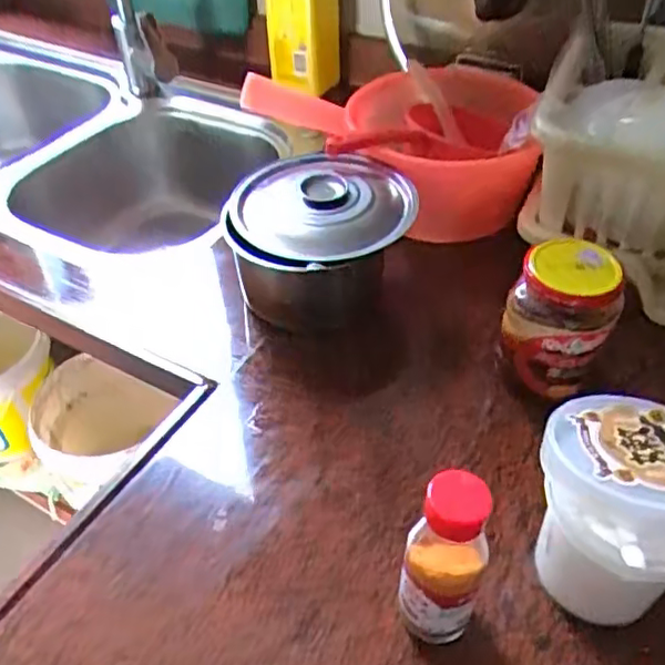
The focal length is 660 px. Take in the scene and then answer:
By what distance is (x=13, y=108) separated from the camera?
1234 millimetres

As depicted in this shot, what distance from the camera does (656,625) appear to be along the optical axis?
0.42 meters

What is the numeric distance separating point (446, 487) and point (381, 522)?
0.15 metres

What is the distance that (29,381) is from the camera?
1298 mm

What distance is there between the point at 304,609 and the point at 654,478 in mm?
232

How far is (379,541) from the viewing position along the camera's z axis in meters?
0.47

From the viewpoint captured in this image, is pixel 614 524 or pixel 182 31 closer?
pixel 614 524

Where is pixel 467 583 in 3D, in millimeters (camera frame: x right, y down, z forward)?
(73, 136, 359)

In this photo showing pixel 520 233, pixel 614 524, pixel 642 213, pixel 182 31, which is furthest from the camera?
pixel 182 31

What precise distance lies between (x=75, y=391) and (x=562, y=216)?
3.316 feet

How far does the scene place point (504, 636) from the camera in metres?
0.41

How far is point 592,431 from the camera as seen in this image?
0.39m

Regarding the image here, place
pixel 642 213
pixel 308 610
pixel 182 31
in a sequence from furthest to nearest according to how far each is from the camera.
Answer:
pixel 182 31, pixel 642 213, pixel 308 610

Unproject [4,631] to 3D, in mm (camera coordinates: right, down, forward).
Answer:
(-210, 192, 426)

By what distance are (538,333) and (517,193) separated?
0.22 metres

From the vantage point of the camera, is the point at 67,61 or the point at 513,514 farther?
the point at 67,61

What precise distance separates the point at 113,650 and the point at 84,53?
1.04 metres

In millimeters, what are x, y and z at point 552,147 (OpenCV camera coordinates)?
(187, -157, 563)

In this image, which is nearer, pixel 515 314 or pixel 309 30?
pixel 515 314

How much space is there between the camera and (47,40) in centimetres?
123.4

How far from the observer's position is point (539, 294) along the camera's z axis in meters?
0.48

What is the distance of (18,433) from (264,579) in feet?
3.46

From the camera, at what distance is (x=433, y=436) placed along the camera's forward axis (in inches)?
20.84
